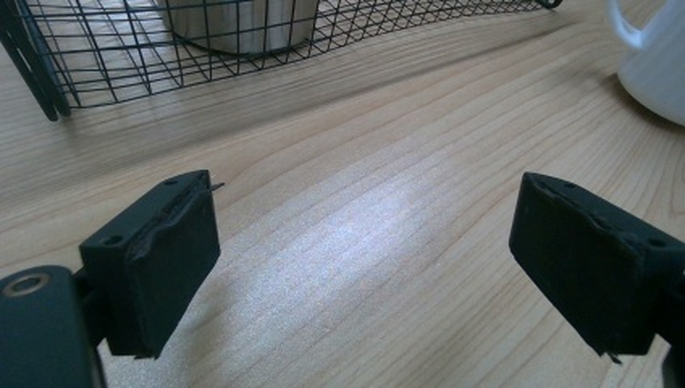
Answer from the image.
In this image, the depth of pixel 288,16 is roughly 6.9in.
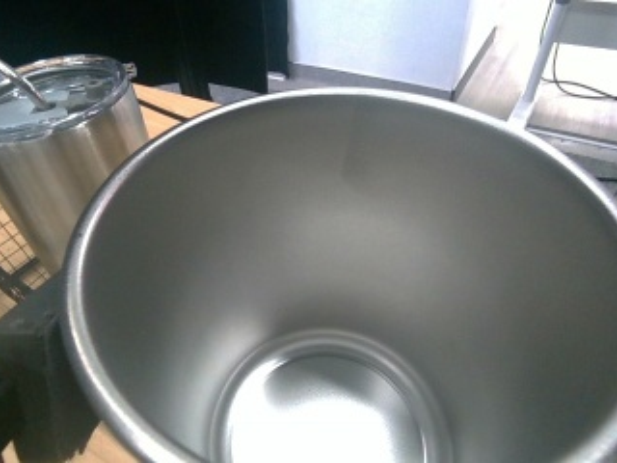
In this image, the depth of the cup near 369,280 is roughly 4.8in.
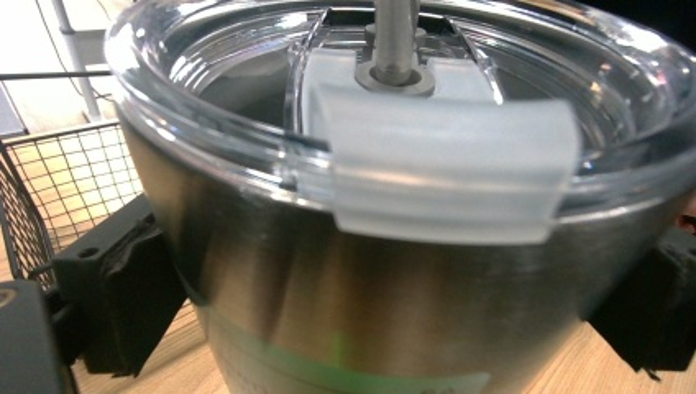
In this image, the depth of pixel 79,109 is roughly 67.1in.
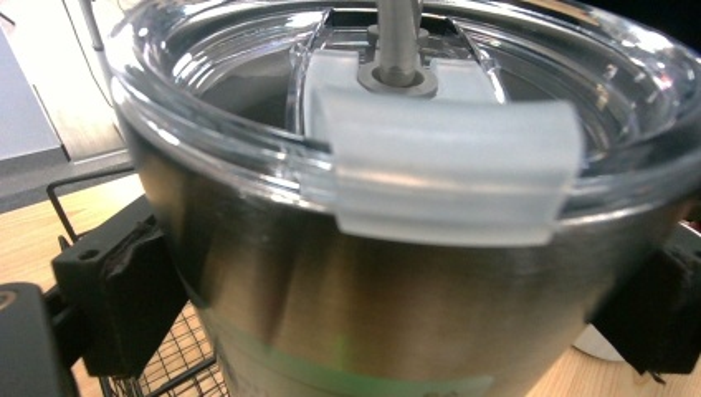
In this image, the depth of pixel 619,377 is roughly 10.9in.
